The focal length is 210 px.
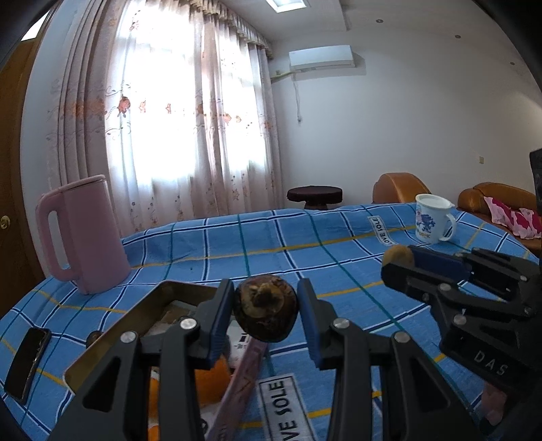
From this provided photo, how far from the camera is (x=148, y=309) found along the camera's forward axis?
218 millimetres

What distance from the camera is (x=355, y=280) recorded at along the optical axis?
0.29m

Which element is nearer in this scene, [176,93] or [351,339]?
[351,339]

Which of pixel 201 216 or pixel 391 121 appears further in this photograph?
pixel 391 121

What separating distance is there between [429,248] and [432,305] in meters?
0.38

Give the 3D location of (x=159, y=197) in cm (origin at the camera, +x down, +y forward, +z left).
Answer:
(-20.7, 111.9, 63.8)

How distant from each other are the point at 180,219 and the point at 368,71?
2.64 m

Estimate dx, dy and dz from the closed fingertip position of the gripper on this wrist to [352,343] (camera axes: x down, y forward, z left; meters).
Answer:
(0.007, -0.067, -0.033)

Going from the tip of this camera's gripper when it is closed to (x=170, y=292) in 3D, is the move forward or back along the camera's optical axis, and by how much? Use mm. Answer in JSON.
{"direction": "forward", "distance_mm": 123}

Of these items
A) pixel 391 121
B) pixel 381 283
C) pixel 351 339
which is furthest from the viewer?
pixel 391 121

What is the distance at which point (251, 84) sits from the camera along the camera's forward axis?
1.83 meters

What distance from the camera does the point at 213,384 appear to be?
106 mm

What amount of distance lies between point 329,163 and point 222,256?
232.4cm

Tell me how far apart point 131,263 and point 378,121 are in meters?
2.63

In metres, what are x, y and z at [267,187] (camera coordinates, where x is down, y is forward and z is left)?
(-0.494, 2.249, -0.022)

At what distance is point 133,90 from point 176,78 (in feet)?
1.20

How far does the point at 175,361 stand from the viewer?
0.06 m

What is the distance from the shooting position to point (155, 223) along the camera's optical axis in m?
1.09

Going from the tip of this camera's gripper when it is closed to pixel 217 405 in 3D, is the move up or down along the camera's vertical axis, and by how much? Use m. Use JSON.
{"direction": "down", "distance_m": 0.085}

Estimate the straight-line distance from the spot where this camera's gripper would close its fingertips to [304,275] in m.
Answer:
0.20

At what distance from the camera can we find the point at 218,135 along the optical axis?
1.46 meters

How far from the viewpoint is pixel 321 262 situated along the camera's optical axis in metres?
0.35

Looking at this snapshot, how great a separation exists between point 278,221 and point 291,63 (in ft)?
8.41

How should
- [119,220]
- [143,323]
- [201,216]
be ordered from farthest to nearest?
1. [201,216]
2. [119,220]
3. [143,323]

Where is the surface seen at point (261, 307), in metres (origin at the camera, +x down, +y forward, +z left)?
(0.040, 0.103, 0.002)

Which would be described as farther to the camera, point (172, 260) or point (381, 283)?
point (172, 260)

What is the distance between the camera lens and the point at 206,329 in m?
0.07
